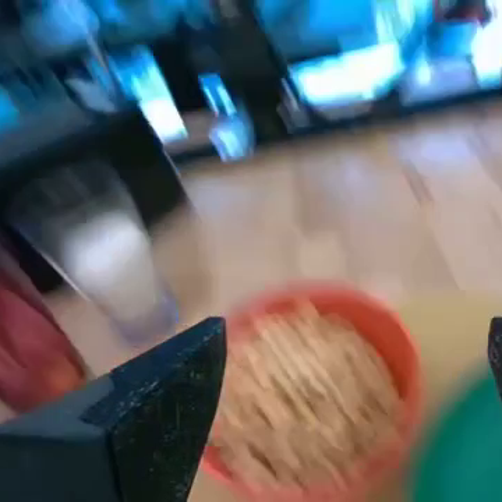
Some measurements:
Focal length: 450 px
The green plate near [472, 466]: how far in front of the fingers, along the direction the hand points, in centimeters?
11.8 centimetres
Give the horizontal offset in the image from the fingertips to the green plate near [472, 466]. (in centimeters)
8.6 centimetres to the right
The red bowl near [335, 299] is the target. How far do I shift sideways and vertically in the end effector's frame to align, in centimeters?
0.5 centimetres to the right; 8.7 centimetres down
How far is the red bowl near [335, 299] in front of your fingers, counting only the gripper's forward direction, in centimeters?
20.2 centimetres
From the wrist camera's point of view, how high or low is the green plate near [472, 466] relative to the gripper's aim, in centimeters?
16.0 centimetres down
